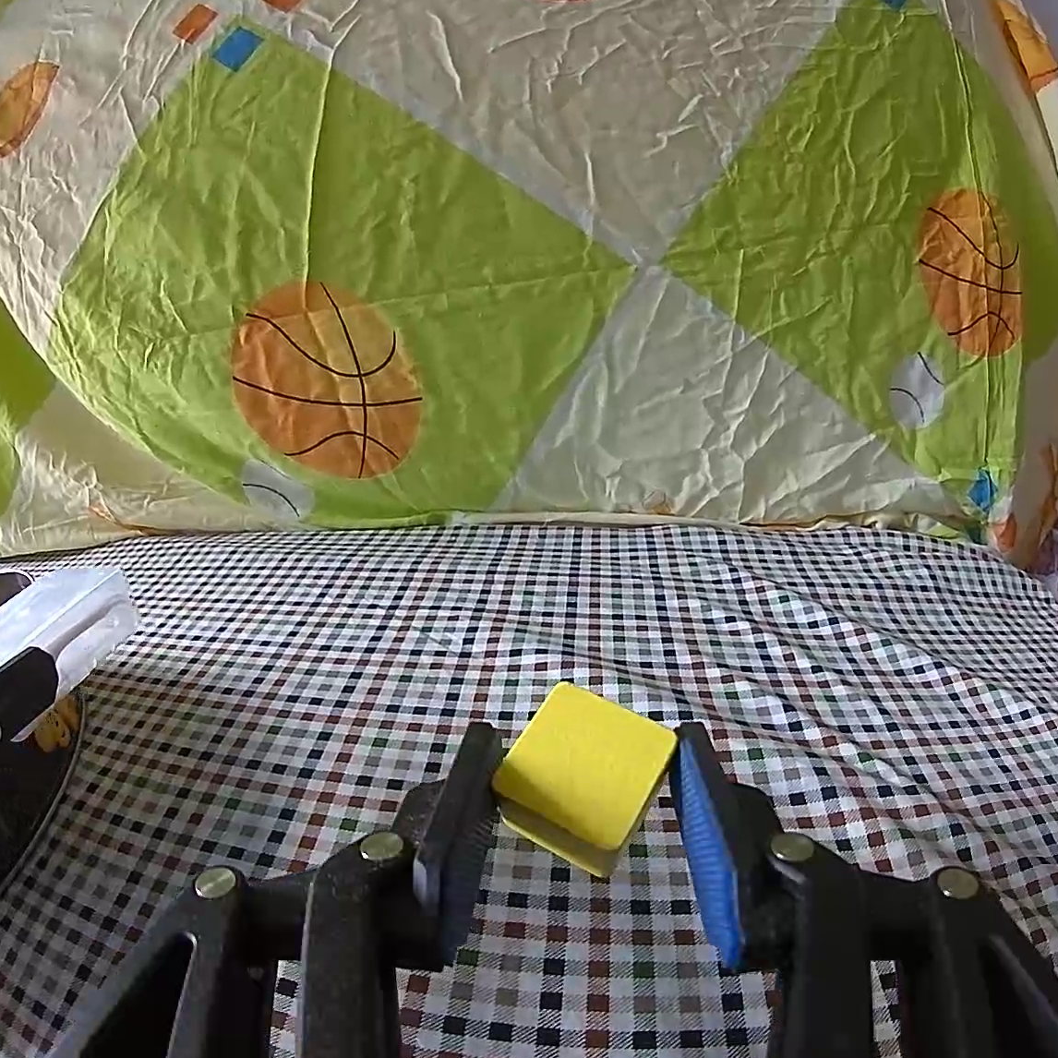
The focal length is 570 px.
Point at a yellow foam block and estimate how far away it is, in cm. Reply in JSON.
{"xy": [577, 783], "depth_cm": 10.5}
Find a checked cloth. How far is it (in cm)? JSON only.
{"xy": [916, 707], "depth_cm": 26.0}
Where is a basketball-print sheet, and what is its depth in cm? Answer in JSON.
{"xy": [218, 241], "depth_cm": 29.9}
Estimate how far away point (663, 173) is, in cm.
32.2
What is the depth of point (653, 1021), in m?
0.129
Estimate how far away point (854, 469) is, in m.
0.436
